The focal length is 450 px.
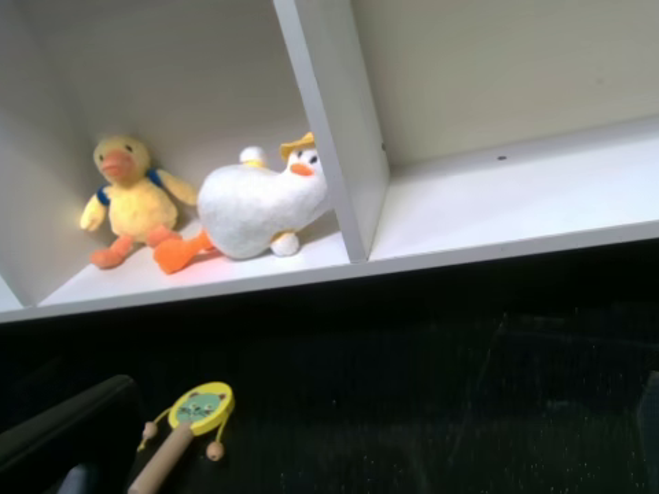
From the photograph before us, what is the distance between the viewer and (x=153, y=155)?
0.502m

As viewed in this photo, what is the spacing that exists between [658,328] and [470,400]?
143 millimetres

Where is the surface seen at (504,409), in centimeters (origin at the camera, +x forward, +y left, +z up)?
(28.0, -11.3, -10.4)

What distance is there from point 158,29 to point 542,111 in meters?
0.379

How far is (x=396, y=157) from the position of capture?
48.0 centimetres

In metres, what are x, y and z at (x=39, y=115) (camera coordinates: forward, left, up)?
(0.455, 0.282, 0.128)

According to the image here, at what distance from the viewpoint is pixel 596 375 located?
282 millimetres

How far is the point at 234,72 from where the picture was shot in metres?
0.445

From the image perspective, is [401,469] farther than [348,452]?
No

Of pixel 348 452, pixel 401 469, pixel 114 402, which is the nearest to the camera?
pixel 114 402

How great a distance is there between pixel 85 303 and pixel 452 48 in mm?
404

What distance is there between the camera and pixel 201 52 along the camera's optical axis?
44.1cm

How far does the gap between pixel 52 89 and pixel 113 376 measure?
29.6cm

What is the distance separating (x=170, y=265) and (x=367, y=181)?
186mm

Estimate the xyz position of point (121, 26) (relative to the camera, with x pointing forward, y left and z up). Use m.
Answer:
(0.442, 0.198, 0.211)

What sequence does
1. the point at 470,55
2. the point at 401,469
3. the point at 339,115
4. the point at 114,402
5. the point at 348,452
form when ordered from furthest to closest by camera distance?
the point at 470,55 > the point at 339,115 > the point at 348,452 > the point at 401,469 > the point at 114,402

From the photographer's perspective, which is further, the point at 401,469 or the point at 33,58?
the point at 33,58

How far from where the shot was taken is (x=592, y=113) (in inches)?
16.63

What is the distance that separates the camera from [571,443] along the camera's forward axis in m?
0.247

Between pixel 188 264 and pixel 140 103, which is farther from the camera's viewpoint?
pixel 140 103

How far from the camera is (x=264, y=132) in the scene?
0.468 metres

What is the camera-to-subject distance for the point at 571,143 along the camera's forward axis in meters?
0.408

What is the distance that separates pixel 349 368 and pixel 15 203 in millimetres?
335
